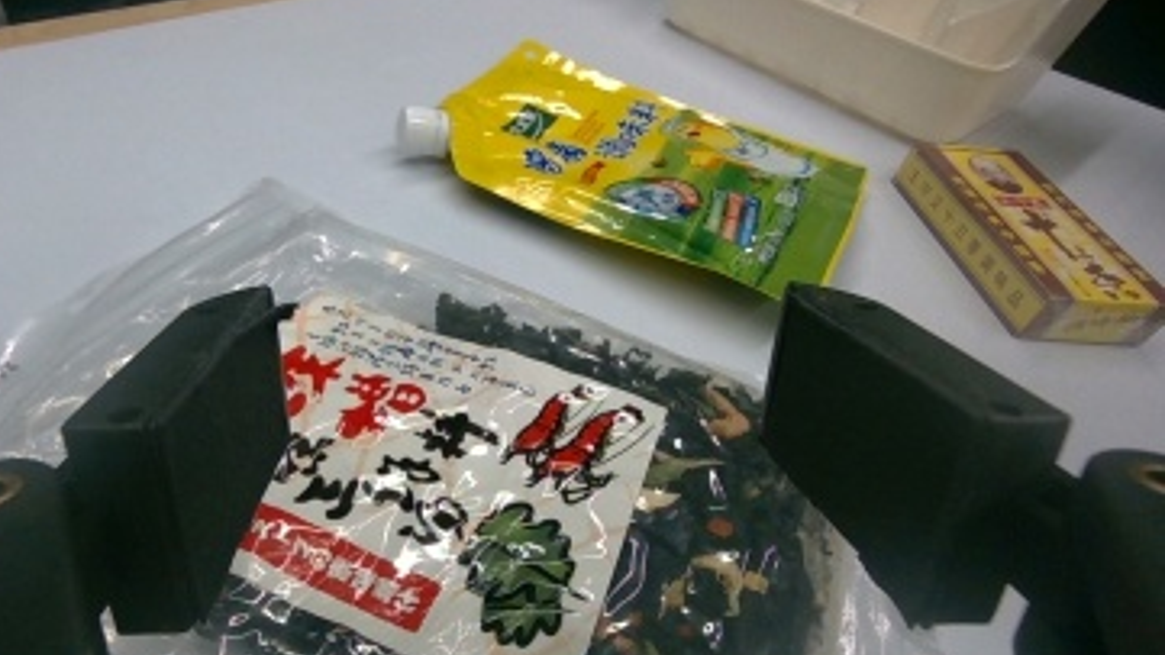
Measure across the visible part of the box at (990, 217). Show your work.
Real size ≈ 12.6 cm
Edges: (918, 150), (1125, 344)
Size in pixels = √((1125 − 918)² + (344 − 150)²) = 284 px
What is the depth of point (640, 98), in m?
0.38
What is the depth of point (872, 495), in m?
0.09
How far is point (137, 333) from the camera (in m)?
0.23
